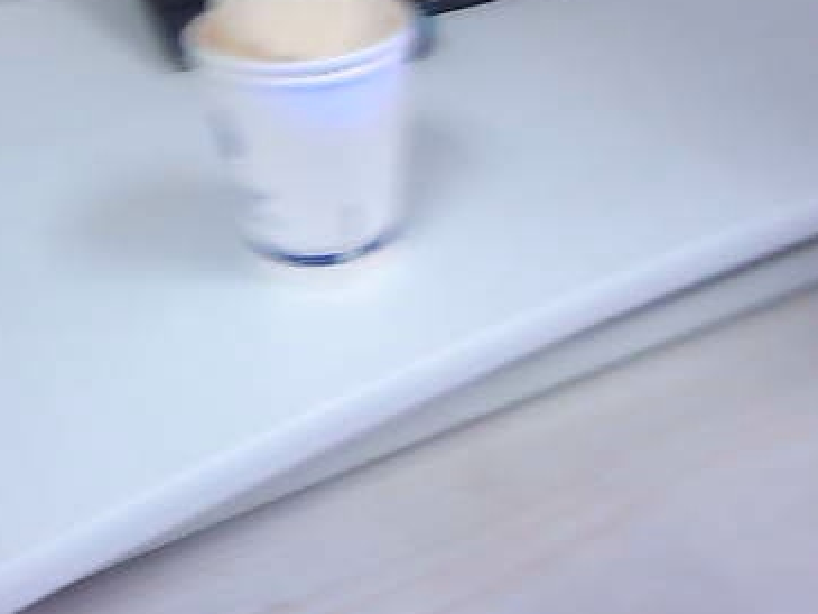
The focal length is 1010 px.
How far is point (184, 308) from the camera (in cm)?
36.4
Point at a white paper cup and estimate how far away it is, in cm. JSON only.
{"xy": [310, 131], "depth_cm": 32.5}
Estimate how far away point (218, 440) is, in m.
0.31
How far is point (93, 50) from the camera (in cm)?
57.8
